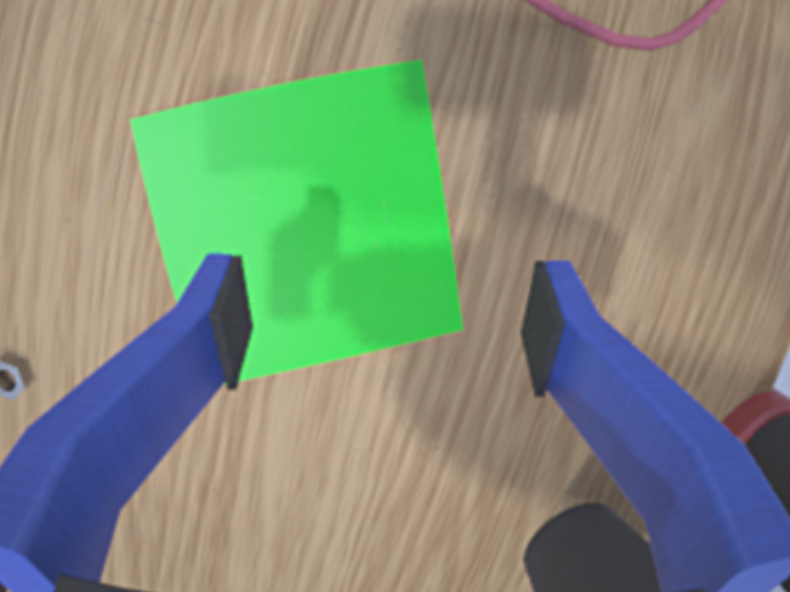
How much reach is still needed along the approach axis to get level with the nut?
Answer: 0.030 m
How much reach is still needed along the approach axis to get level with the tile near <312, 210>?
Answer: 0.077 m
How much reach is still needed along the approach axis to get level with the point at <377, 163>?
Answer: 0.087 m
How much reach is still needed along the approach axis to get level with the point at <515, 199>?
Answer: 0.094 m
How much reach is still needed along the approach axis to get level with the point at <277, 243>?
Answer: 0.070 m
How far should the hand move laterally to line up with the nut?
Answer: left 0.162 m
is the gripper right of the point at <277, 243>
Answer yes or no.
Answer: yes
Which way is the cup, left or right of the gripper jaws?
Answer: right
